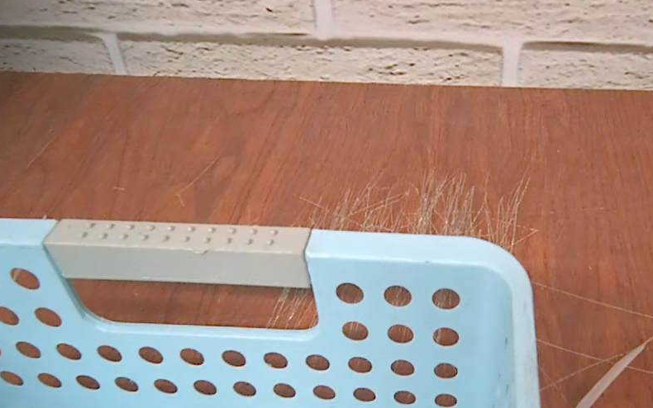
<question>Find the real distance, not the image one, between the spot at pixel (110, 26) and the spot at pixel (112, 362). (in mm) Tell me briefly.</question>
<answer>About 329 millimeters, straight-line.</answer>
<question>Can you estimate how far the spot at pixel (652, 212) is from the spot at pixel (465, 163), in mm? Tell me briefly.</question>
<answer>About 111 millimeters apart.</answer>
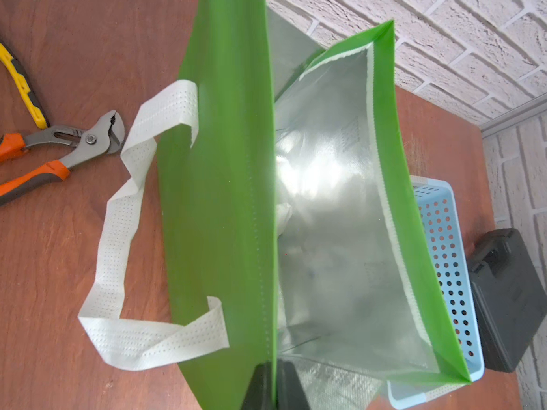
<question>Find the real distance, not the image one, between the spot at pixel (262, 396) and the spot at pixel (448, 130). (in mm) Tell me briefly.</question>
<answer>About 792 millimeters, straight-line.</answer>
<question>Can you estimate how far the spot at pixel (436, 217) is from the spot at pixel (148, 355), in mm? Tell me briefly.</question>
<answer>About 525 millimeters apart.</answer>
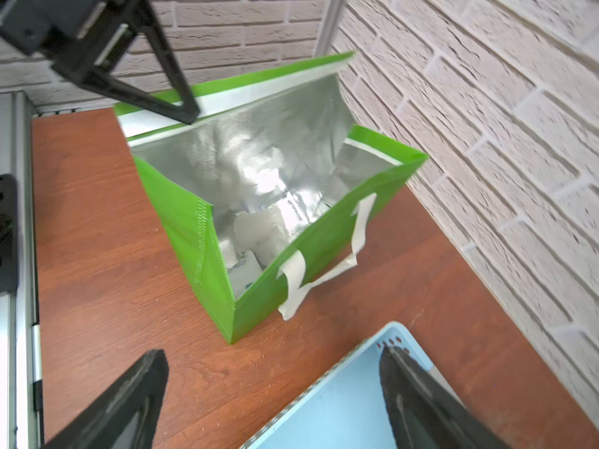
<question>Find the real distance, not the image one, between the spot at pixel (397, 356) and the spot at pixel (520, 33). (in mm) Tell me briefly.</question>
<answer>About 519 millimeters, straight-line.</answer>
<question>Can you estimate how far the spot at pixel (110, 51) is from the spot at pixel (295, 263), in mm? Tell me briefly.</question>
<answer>About 200 millimeters apart.</answer>
